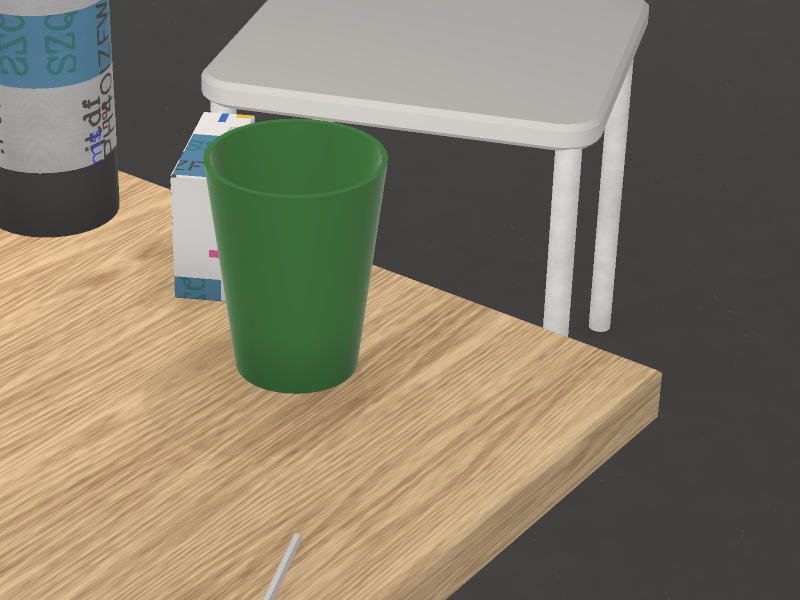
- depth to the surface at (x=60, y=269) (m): 1.06
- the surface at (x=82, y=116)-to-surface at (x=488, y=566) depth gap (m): 1.04
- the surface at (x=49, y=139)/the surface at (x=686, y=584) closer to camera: surface at (x=49, y=139)
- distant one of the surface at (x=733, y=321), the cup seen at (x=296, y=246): surface at (x=733, y=321)
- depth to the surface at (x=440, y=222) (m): 2.81
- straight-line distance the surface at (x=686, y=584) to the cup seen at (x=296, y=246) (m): 1.28
